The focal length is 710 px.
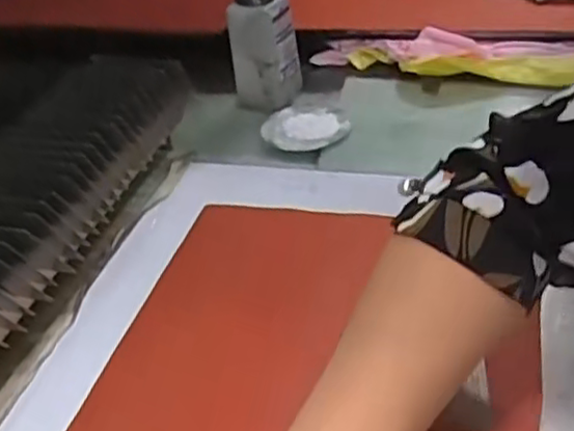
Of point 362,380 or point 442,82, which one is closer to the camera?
point 362,380

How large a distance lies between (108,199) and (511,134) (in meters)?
0.433

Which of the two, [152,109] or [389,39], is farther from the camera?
[389,39]

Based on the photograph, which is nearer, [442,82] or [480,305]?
[480,305]

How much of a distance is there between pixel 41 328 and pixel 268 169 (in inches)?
9.26

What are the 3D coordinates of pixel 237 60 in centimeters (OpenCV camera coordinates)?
(-4.9, -15.4, 70.8)

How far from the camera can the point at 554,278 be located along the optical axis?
1.209ft

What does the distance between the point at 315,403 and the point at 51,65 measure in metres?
0.469

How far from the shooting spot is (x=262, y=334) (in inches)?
17.57

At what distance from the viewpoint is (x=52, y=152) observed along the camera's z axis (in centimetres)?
64.9

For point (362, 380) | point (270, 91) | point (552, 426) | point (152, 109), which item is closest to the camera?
point (362, 380)

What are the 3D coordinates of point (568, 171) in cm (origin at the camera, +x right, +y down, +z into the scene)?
(12.0, -1.9, 30.1)

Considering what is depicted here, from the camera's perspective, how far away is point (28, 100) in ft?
2.121

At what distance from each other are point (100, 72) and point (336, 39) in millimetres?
288

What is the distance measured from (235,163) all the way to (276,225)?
0.119 m

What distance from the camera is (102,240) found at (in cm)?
58.7

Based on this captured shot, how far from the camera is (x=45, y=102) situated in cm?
64.4

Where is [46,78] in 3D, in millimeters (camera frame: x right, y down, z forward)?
(-218, -124, 647)

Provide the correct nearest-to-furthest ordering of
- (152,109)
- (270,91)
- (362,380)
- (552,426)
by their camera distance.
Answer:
(362,380) < (552,426) < (152,109) < (270,91)

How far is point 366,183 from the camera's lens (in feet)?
1.972

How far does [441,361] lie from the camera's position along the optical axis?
315mm

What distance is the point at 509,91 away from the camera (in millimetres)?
686

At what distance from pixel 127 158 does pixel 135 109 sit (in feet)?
0.154
